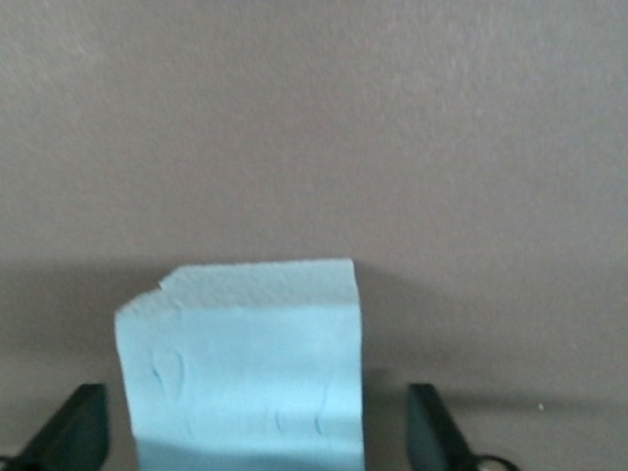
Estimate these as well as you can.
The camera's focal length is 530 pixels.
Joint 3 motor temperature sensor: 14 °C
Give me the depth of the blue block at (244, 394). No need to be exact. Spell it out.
One hundred twenty-five millimetres.

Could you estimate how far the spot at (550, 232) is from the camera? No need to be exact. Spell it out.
One hundred seventy-seven millimetres.

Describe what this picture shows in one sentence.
A light blue, roughly square object with a rough top edge sits against a plain grey surface, between two dark gripper fingers.

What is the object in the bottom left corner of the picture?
A dark gripper finger

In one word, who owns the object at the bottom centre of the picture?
Unknown

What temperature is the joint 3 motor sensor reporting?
The joint 3 motor sensor is reporting 14 °C.

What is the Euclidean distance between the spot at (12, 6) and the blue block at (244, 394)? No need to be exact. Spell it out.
One hundred fifty-one millimetres.

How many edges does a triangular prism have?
A triangular prism has nine edges.

